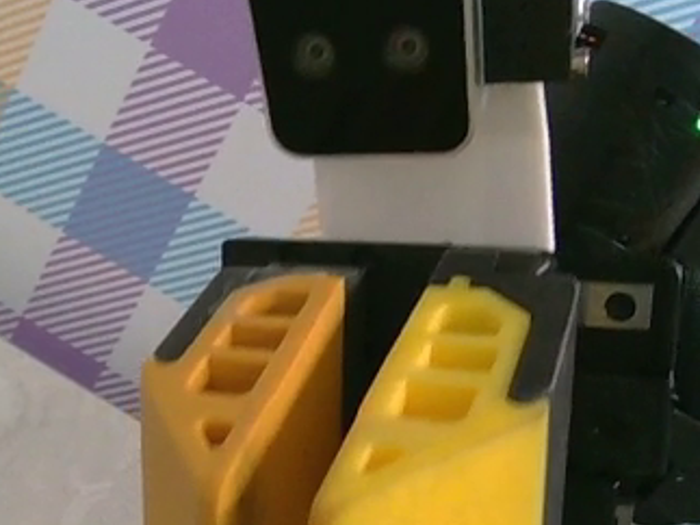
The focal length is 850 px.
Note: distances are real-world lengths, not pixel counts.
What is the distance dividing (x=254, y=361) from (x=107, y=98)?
62.4 cm

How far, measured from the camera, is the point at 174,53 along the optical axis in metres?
0.70

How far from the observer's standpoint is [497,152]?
0.560ft

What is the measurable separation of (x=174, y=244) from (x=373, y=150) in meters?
0.57

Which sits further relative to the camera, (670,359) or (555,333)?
(670,359)

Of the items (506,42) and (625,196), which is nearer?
(506,42)

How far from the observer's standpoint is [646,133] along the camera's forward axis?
225 millimetres

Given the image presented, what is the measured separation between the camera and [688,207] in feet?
0.76

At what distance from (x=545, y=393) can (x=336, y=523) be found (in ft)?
0.12

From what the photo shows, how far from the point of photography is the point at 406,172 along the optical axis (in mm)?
177

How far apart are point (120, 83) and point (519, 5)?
59.9cm

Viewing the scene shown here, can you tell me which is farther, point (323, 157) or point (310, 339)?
point (323, 157)

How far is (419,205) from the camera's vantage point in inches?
7.04

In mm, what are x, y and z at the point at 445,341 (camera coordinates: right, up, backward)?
(15, -13, -134)

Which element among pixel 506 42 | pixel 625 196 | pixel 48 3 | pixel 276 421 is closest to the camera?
pixel 276 421

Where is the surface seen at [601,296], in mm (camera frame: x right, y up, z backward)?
(51, -7, -176)

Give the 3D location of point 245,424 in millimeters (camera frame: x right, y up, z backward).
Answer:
(-14, -22, -116)

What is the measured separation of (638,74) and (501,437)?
0.15 metres

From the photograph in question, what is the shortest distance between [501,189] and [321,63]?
1.70 inches

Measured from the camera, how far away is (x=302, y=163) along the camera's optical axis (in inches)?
27.71

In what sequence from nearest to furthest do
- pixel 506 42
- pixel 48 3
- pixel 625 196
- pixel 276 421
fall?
pixel 276 421
pixel 506 42
pixel 625 196
pixel 48 3

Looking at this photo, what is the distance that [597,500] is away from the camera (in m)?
0.17

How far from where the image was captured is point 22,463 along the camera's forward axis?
542 millimetres
